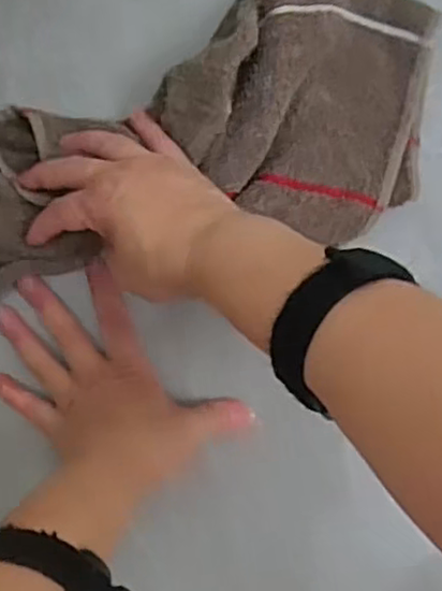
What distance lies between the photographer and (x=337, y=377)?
28.2 cm

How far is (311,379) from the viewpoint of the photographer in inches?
11.76

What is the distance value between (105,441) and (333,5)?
30.1 centimetres

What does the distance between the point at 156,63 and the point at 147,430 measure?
247 mm

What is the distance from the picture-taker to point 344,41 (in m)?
0.471

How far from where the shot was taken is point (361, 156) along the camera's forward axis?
46.9 centimetres

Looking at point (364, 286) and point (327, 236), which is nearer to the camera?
point (364, 286)

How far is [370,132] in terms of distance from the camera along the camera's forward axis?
0.473 m

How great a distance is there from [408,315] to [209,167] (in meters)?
0.212

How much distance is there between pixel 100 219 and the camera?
393 mm

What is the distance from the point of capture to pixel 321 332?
0.948 ft

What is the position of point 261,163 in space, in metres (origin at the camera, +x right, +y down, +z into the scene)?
(0.024, -0.081, 0.451)

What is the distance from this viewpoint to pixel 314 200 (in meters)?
0.455

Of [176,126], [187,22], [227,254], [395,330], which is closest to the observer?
[395,330]

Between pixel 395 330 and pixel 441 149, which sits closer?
pixel 395 330

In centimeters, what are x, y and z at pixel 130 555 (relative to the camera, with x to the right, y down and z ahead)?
(-6.4, 18.3, 48.0)

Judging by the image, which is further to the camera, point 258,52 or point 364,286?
point 258,52

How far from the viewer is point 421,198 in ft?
1.609

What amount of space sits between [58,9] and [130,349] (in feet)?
0.758

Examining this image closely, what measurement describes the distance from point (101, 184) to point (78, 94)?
0.117 metres

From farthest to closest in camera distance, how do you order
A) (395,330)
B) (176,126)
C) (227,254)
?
(176,126), (227,254), (395,330)

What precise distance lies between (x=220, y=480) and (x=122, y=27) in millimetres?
320

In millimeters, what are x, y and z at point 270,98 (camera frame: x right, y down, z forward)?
(29, -118, 441)
